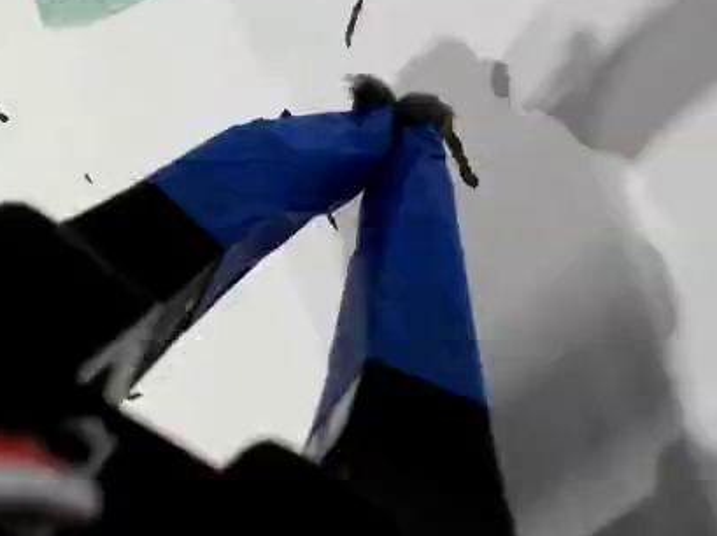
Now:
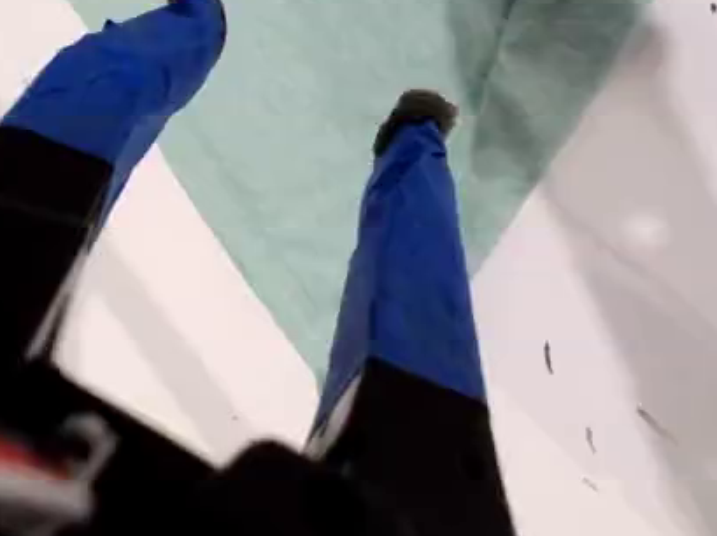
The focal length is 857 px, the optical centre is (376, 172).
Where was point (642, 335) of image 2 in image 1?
[506, 42]
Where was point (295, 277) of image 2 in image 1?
out of view
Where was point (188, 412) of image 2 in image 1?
out of view
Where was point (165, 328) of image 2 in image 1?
out of view
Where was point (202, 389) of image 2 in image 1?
out of view
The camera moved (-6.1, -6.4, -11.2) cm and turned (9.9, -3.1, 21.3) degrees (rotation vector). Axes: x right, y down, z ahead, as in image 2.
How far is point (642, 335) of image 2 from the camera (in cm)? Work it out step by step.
In image 1: (506, 42)
Lens distortion: small
With the camera's turn undone = (506, 42) rotated by (-9.9, 3.1, -21.3) degrees = (522, 141)
Disparity in y = 141 - 335 = -194 px
Pixels from centre = 141 - 172 = -31 px
Depth = (focal length × move down - pixels from centre × move ahead) / disparity = (857 × (-6.4) - (-31) × (-11.2)) / (-194) = (-5484.8 - 347.2) / (-194) = -5832 / (-194) = 30.1 cm
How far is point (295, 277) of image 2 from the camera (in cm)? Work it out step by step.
In image 1: out of view, so can't triangulate
Estimated depth ≈ 38.7 cm
